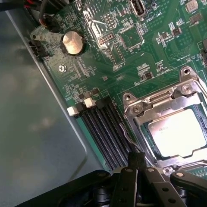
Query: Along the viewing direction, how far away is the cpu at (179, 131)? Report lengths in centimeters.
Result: Around 15.0 cm.
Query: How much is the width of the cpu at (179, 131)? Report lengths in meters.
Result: Around 0.042 m.
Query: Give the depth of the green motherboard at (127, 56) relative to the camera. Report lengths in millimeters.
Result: Around 149 mm.
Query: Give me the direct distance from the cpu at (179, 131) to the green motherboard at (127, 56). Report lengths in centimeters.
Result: Around 8.0 cm.
